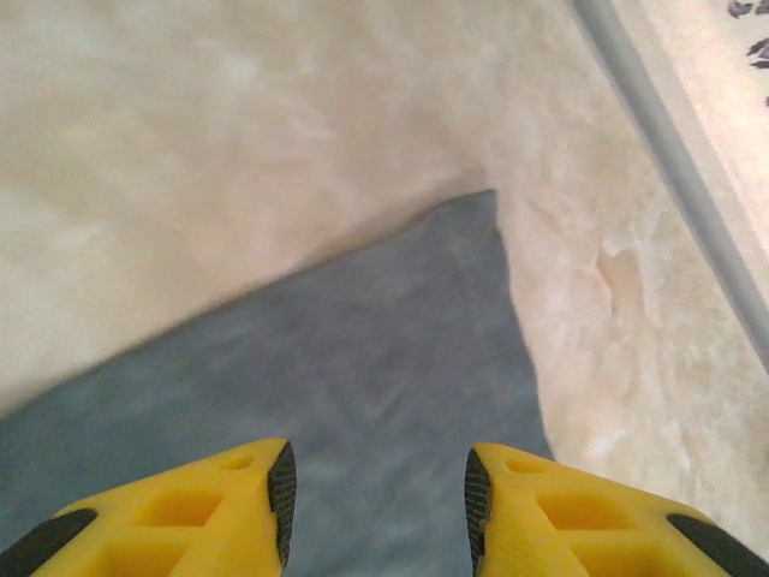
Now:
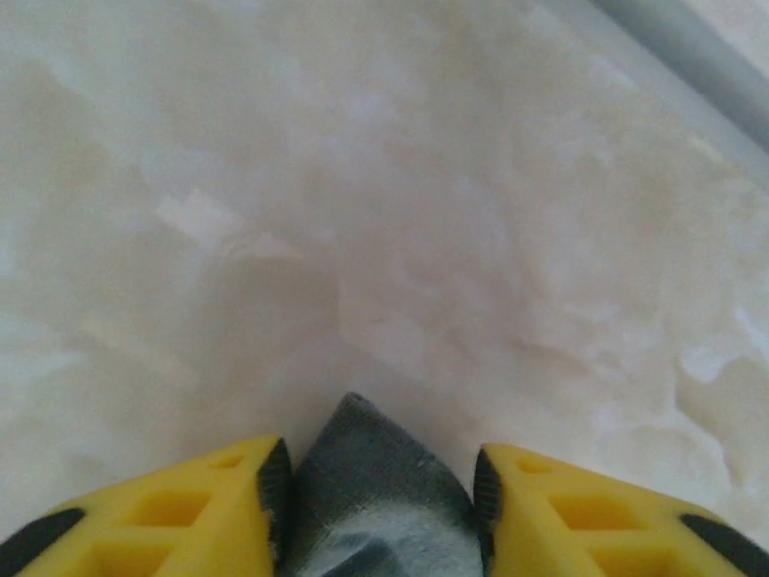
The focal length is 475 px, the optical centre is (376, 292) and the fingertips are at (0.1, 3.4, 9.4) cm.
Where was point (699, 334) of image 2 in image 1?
[612, 231]
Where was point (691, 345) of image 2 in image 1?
[608, 235]
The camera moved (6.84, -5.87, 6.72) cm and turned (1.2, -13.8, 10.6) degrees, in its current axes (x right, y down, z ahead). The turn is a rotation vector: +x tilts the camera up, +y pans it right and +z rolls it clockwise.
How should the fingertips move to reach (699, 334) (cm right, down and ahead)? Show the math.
Same point in image 1: (612, 231)
Lens distortion: small
With the camera's turn undone = (612, 231) rotated by (-1.2, 13.8, -10.6) degrees = (757, 171)
Disparity in y = 171 - 334 = -163 px
Pixels from centre = 171 - 292 = -121 px
Depth = (focal length × move down - pixels from centre × move ahead) / disparity = (475 × (-5.87) - (-121) × 6.72) / (-163) = (-2788.25 - (-813.12)) / (-163) = -1975.13 / (-163) = 12.1 cm
Right of the camera ≈ 8.4 cm
Down from the camera ≈ 1.1 cm
Offset = (right, down, depth) - fingertips = (8.4, 1.1, 12.1) - (0.1, 3.4, 9.4) = (8.3, -2.3, 2.7) cm
Between the fingers? no
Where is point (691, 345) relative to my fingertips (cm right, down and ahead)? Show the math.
Same point in image 1: (608, 235)
Lens distortion: small
With the camera's turn undone = (608, 235) rotated by (-1.2, 13.8, -10.6) degrees = (753, 176)
Disparity in y = 176 - 345 = -169 px
Pixels from centre = 176 - 292 = -116 px
Depth = (focal length × move down - pixels from centre × move ahead) / disparity = (475 × (-5.87) - (-116) × 6.72) / (-169) = (-2788.25 - (-779.52)) / (-169) = -2008.73 / (-169) = 11.9 cm
Right of the camera = (x - centre x) × depth / focal length = (691 - 376) × 11.9 / 475 = 7.9 cm
Down from the camera = (y - centre y) × depth / focal length = (345 - 292) × 11.9 / 475 = 1.3 cm
Offset = (right, down, depth) - fingertips = (7.9, 1.3, 11.9) - (0.1, 3.4, 9.4) = (7.8, -2.1, 2.5) cm
Between the fingers? no
